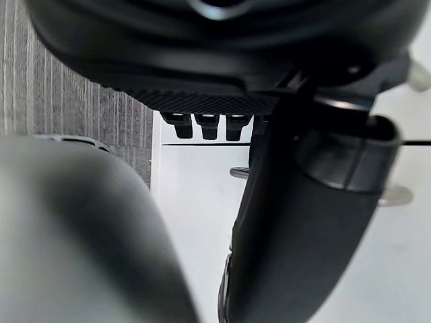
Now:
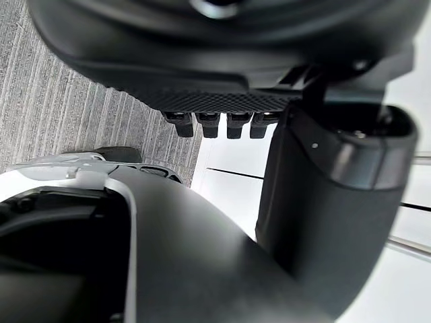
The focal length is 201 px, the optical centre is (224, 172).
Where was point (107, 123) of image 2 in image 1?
[34, 110]
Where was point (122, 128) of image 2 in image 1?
[54, 114]
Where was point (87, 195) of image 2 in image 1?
out of view
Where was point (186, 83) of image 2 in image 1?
on the gripper
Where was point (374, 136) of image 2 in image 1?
on the gripper
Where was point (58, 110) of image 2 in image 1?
out of view
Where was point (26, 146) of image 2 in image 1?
out of view
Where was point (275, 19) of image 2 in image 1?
on the gripper
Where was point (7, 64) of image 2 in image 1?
out of view
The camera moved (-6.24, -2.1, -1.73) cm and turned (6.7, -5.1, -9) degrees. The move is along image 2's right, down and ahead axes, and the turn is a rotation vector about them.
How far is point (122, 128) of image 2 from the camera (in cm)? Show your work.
Same point in image 1: (54, 114)
Lens distortion: small
With the camera's turn undone = (54, 114) rotated by (-6.7, 5.1, 9) degrees = (95, 120)
Disparity in x = 95 - 122 = -27 px
Pixels from centre = 95 - 224 = -129 px
Depth = (focal length * move right - pixels from centre * move ahead) / disparity = (201 * (-6.24) - (-129) * (-1.73)) / (-27) = (-1254.24 - 223.17) / (-27) = -1477.41 / (-27) = 54.7 cm
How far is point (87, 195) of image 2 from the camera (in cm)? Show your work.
Same point in image 1: out of view, so can't triangulate
Estimated depth: about 8.8 cm
